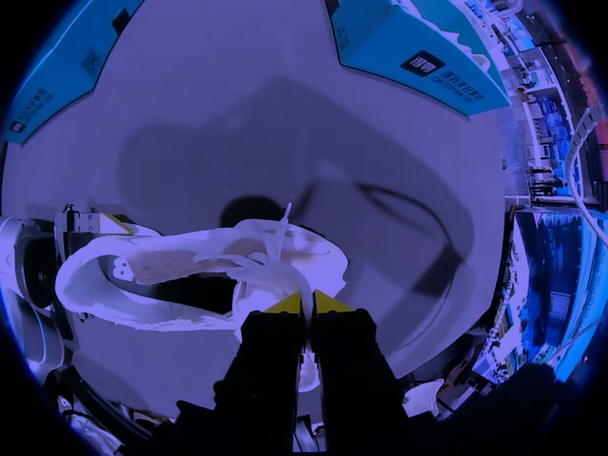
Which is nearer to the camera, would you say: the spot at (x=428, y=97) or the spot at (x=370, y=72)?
That's the spot at (x=370, y=72).

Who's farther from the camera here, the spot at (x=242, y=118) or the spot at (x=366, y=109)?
The spot at (x=366, y=109) is more distant.

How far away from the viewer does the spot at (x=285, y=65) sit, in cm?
Roughly 20.8 centimeters from the viewpoint.

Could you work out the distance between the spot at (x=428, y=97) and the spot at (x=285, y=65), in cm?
Roughly 27.7 centimeters.

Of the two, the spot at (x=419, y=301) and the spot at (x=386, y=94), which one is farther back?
The more distant is the spot at (x=419, y=301).

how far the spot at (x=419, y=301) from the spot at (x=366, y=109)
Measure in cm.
I'd say 33.2 centimeters.

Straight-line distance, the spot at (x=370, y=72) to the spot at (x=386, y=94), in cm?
That's roughly 4.3 centimeters.

